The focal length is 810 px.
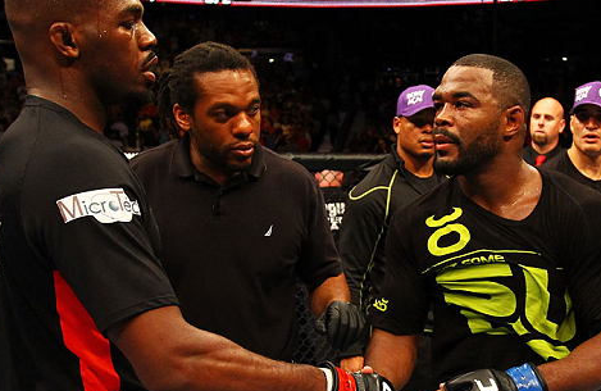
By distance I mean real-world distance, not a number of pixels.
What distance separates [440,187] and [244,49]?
16000 mm

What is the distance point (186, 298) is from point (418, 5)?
1727 cm

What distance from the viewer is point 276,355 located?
7.34ft

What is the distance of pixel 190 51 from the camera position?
246 cm

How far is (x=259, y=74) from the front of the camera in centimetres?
1664

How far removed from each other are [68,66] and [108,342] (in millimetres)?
516

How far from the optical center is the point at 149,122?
39.1ft

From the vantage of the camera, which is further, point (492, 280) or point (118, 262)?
point (492, 280)

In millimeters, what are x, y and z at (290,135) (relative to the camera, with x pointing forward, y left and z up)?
(13376, 168, 987)

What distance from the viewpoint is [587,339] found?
1.99 m

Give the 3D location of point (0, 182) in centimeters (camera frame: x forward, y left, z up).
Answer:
(141, 52, 2)

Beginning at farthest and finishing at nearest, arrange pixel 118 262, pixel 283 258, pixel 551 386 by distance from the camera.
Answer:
pixel 283 258
pixel 551 386
pixel 118 262

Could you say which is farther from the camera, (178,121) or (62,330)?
(178,121)

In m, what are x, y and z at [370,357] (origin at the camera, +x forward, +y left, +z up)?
(2.14, -0.19, -0.43)

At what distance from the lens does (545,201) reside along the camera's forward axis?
6.69 ft

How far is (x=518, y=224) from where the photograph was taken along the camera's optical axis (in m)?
2.01

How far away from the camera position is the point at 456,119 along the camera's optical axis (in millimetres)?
2127

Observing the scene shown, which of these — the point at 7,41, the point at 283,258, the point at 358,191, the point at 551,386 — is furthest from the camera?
the point at 7,41

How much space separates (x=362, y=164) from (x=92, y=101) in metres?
3.02

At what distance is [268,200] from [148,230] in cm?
88

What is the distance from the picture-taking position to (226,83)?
234 cm

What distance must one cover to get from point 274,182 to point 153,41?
0.85 metres

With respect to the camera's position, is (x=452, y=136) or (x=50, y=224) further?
(x=452, y=136)
